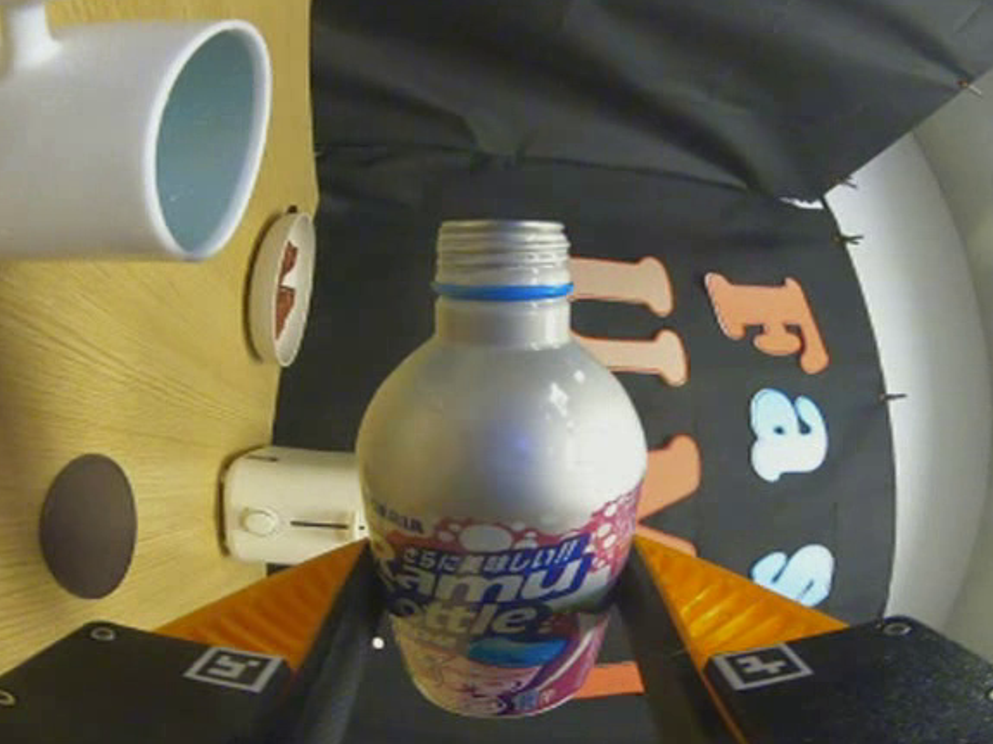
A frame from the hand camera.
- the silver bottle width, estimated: 5.8 centimeters
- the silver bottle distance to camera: 9.9 centimeters
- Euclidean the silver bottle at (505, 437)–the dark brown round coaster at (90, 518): 23.8 centimeters
